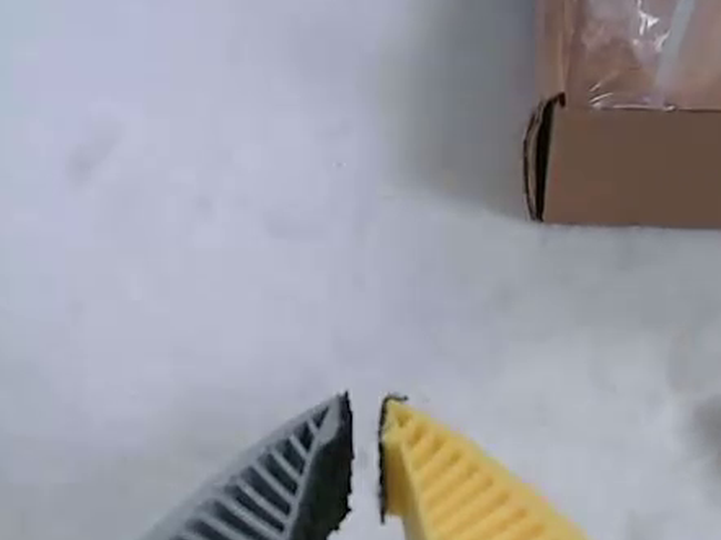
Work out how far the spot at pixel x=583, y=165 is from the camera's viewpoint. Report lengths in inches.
Approx. 6.5 inches.
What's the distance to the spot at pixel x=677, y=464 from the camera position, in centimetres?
Approx. 16.1 centimetres.
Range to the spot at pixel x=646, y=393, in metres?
Approx. 0.169 metres.
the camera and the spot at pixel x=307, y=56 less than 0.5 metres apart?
Yes.
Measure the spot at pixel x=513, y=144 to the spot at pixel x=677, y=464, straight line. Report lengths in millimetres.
Approx. 94 millimetres.
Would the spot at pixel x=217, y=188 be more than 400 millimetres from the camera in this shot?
No.
